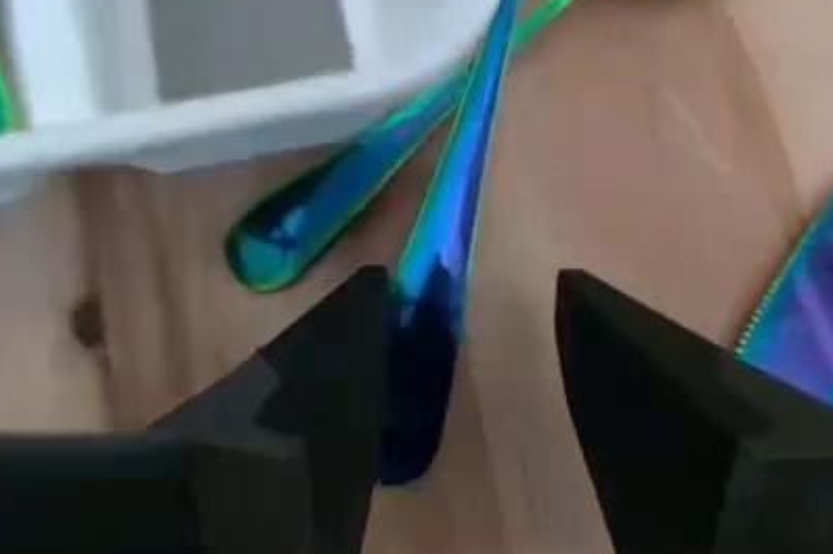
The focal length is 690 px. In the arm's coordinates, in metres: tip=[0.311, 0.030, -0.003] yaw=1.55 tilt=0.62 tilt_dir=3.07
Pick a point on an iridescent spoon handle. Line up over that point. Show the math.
Iridescent spoon handle: pixel (458, 206)
Spot straight below the gripper: (473, 300)
Error right in the image ≈ -0.002 m
Error up in the image ≈ 0.016 m
Image right, in the arm's axes = (cos(yaw), sin(yaw)) = (cos(1.55), sin(1.55)) = (0.021, 1.000)
Image up, in the arm's axes = (-sin(yaw), cos(yaw)) = (-1.000, 0.021)
Move = error right · image right + error up · image up = -0.002 · (0.021, 1.000) + 0.016 · (-1.000, 0.021) = (-0.016, -0.002) m
New position = tip + move = (0.311, 0.030) + (-0.016, -0.002) = (0.295, 0.028) m
Distance to move = √((-0.016)² + (-0.002)²) = 0.016 m
Lined up before moving (within 0.02 m)? 0.016 < 0.02, so yes
